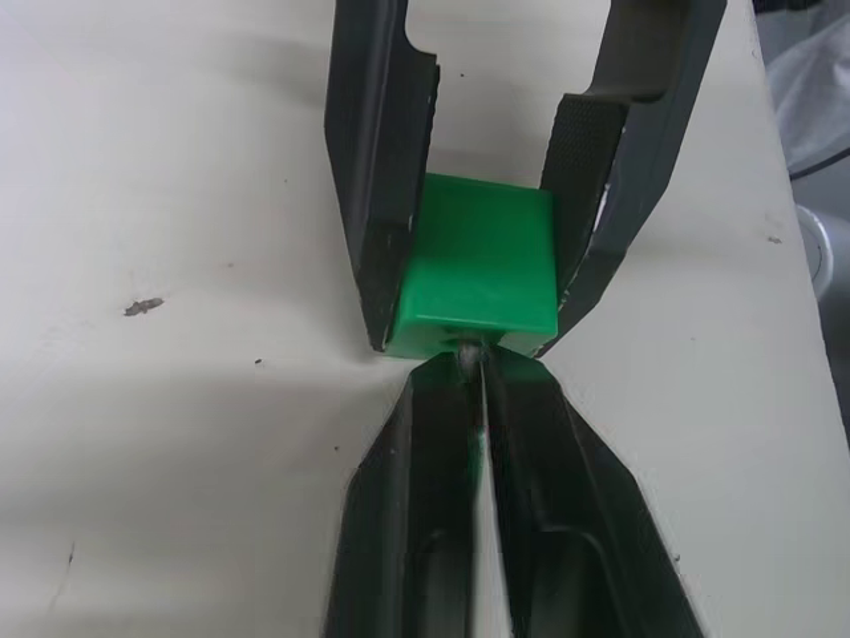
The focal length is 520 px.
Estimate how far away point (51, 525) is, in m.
0.09
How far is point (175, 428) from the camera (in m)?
0.10
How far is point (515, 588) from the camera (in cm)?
6.5
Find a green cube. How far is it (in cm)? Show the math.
Position in the image: (477, 271)
Edges: (472, 336), (495, 183)
Size in pixels = sqrt((495 - 472)**2 + (336 - 183)**2) = 155 px
Actual size ~ 2.6 cm
Distance from the camera = focal length * actual size / size in pixels = 520 * 2.6 / 155 = 8.7 cm
